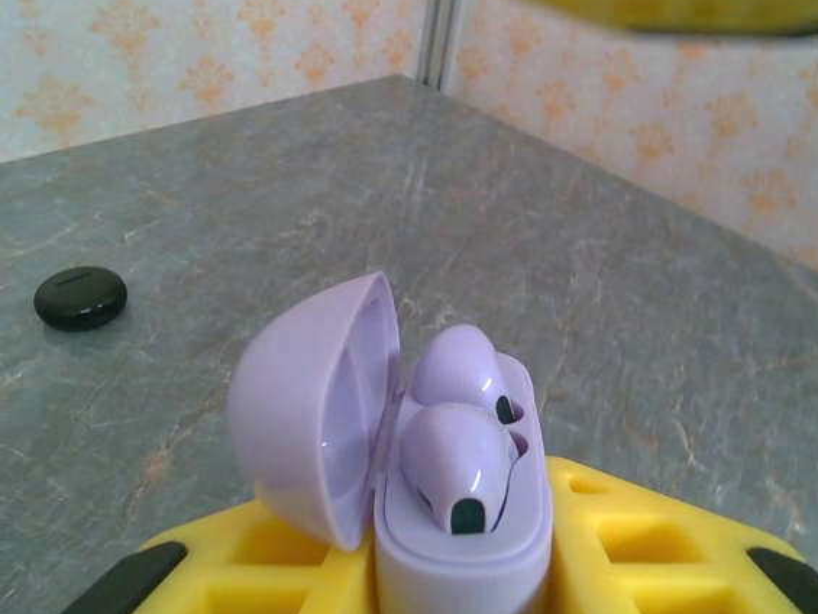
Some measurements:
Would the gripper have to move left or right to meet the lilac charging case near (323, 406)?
Left for the lilac charging case.
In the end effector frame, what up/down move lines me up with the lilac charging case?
The lilac charging case is 34 mm up.
